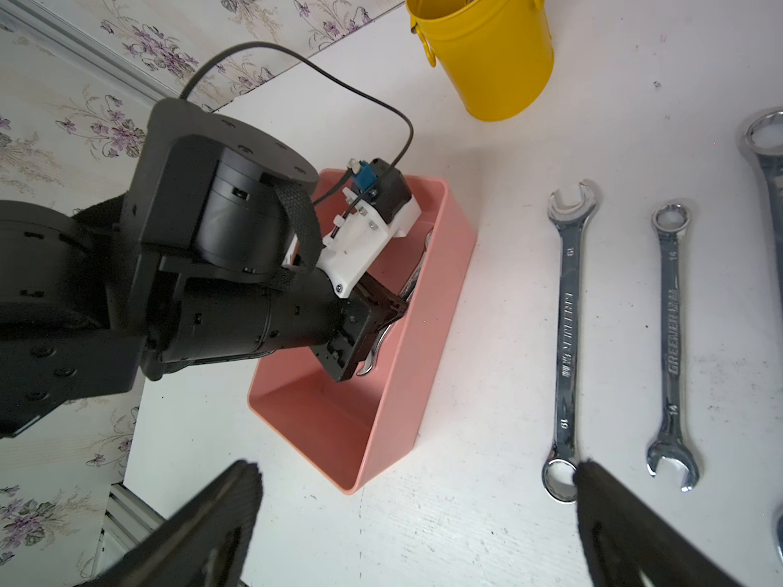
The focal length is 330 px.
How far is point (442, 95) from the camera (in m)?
0.374
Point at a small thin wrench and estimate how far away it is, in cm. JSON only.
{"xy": [671, 218], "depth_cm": 24.0}
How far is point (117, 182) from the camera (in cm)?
65.9
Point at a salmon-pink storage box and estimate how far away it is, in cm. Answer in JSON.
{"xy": [383, 398], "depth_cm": 24.0}
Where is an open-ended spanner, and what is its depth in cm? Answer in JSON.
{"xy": [569, 216], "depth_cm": 27.2}
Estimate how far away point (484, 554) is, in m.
0.264
